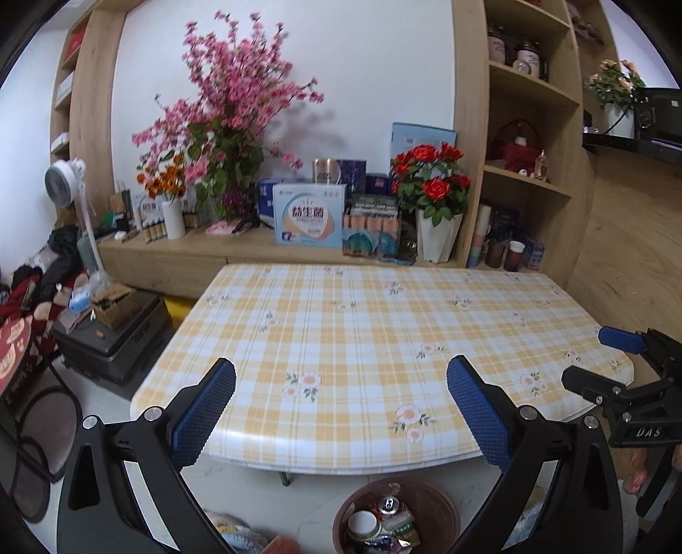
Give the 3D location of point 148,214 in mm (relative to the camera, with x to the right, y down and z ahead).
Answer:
(-1155, -417, 1248)

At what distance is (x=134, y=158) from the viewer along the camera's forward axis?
120.2cm

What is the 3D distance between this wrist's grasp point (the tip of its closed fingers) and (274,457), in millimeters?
288

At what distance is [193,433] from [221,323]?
0.517 m

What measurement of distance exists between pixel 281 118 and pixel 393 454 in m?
1.300

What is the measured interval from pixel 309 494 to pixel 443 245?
933 millimetres

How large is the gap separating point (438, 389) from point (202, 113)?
1.177 metres

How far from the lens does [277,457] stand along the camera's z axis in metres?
0.304

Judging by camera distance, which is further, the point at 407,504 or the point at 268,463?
the point at 407,504

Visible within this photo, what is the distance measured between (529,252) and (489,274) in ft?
1.058

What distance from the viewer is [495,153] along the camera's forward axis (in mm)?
863

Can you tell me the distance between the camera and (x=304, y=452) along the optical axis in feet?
1.013

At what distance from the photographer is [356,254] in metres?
0.928

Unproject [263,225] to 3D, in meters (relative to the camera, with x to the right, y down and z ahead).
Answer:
(-0.369, -0.281, 1.225)

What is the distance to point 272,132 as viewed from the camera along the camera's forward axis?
3.537 feet

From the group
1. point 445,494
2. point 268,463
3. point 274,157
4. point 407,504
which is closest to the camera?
point 268,463

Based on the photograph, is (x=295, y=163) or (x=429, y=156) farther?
(x=295, y=163)

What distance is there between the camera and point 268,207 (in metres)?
1.143

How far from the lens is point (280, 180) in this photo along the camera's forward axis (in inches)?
45.74

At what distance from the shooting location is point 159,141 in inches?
29.20

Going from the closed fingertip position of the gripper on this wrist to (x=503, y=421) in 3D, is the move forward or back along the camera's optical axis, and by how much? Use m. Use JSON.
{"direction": "back", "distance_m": 0.068}

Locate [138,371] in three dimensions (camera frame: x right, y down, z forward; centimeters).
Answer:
(-81.3, 35.8, 78.6)

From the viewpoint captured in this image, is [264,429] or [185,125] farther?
[185,125]

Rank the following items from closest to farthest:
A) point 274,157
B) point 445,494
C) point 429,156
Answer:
point 445,494, point 429,156, point 274,157

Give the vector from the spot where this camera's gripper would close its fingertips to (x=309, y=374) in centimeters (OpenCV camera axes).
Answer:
(-5.1, 12.3, 30.0)

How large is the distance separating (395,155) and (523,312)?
0.776m

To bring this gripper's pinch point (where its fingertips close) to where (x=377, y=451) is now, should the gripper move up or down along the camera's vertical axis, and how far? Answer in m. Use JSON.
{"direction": "down", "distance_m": 0.202}
